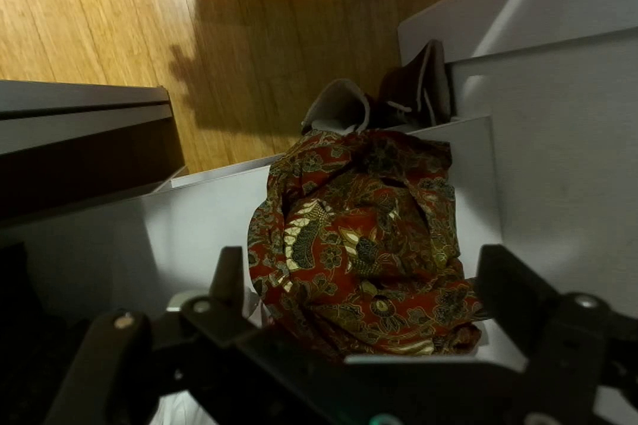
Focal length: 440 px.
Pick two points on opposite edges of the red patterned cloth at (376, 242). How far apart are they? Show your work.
Physical size ≈ 30.8 cm
Endpoints: (249, 247), (456, 239)
Size in the image = √((456 - 249)² + (247 - 239)²) = 207 px
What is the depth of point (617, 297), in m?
0.576
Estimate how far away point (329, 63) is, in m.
1.175
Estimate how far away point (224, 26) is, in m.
1.149
